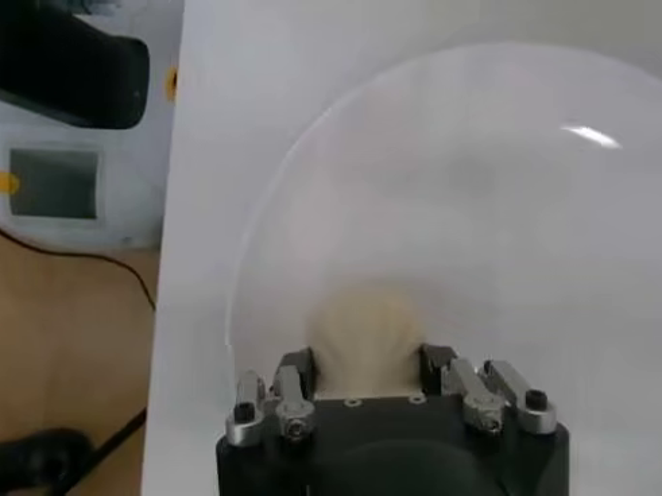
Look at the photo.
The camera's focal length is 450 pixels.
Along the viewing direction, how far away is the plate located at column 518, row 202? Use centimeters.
About 25.7 centimeters.
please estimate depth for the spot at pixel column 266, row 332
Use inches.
Estimated at 9.9 inches.
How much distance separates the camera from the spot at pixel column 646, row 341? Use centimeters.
About 25.0 centimeters from the camera.
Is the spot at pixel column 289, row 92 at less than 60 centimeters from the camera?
yes
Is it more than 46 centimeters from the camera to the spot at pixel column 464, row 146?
no
